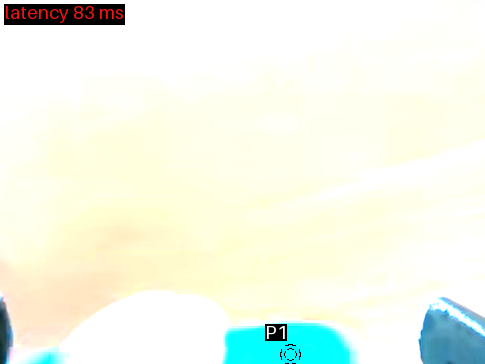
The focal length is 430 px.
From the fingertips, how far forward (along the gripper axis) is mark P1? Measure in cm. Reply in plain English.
The axial distance from the jaws to mark P1 is 20.3 cm.
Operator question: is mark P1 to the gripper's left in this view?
No.
